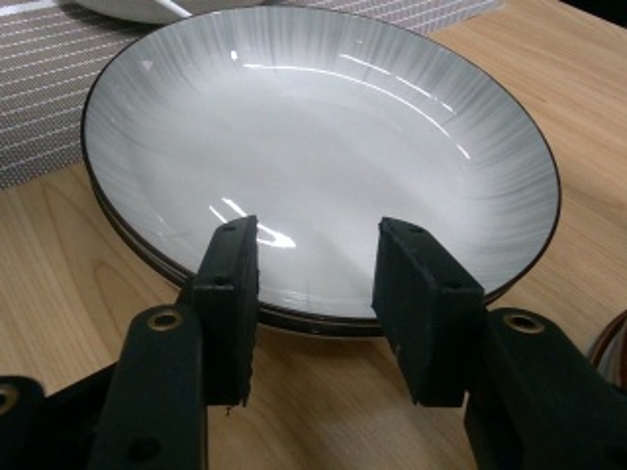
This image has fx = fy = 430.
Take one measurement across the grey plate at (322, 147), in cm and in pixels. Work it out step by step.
Real span ≈ 16.6 cm
Opposite edges: (89, 100), (548, 241)
Span in the image = √((548 − 89)² + (241 − 100)²) = 480 px
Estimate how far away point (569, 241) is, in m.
0.194
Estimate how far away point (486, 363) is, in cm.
6.9
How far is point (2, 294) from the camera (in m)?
0.147
